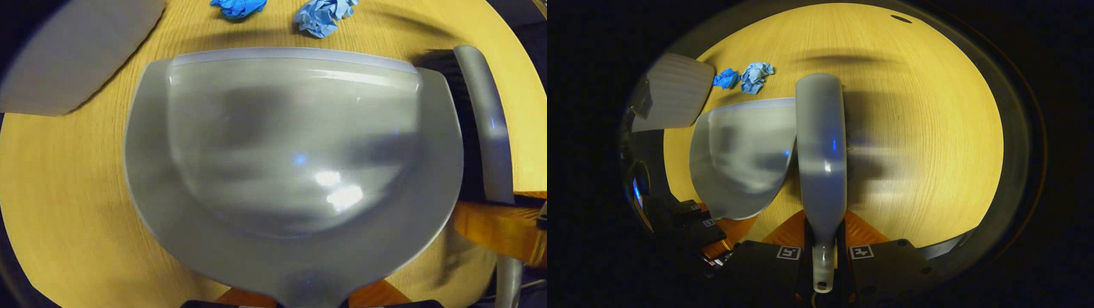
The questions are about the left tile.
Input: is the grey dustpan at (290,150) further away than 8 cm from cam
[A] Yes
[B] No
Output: [A] Yes
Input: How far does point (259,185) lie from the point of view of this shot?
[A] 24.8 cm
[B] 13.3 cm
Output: [B] 13.3 cm
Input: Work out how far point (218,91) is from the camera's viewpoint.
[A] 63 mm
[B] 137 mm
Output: [B] 137 mm
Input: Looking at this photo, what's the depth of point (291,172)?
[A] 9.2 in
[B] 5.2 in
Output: [B] 5.2 in
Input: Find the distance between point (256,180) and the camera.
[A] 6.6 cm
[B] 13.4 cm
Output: [B] 13.4 cm
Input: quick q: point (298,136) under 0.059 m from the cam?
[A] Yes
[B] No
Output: [B] No
